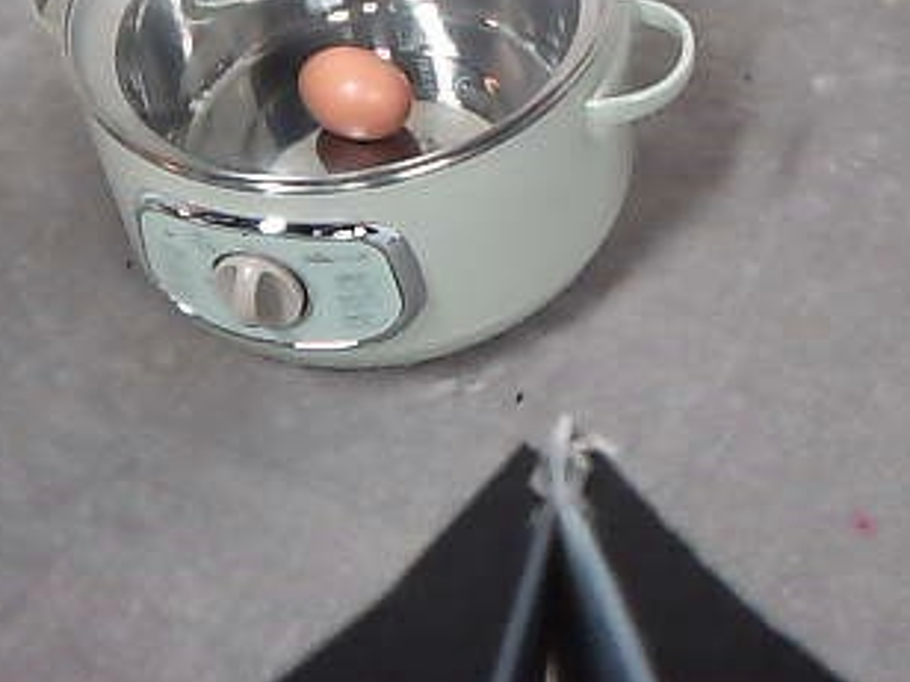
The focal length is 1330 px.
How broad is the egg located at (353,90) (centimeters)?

about 5.2 centimeters

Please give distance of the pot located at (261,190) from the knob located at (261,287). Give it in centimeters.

about 4.2 centimeters

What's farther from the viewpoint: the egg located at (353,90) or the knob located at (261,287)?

the egg

